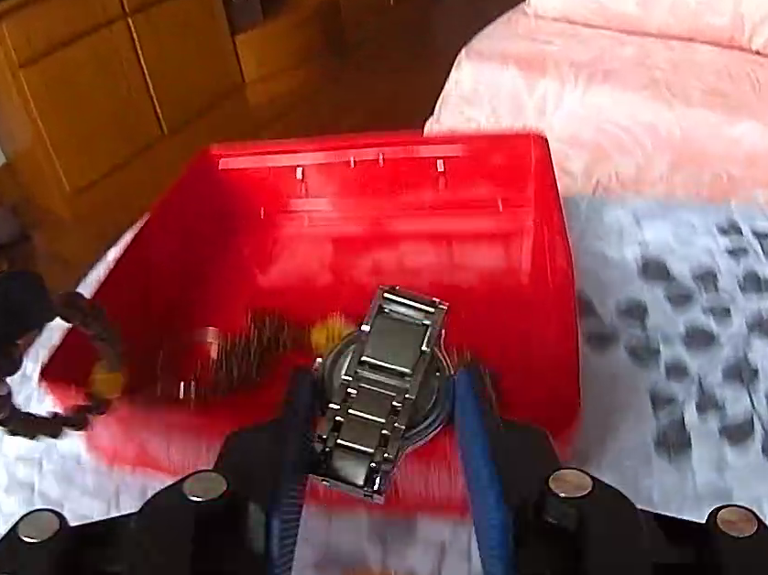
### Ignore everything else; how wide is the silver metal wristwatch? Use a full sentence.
In reality, the silver metal wristwatch is 2.7 cm wide.

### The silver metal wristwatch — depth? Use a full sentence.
From the look of it, the silver metal wristwatch is 11.6 cm from the camera.

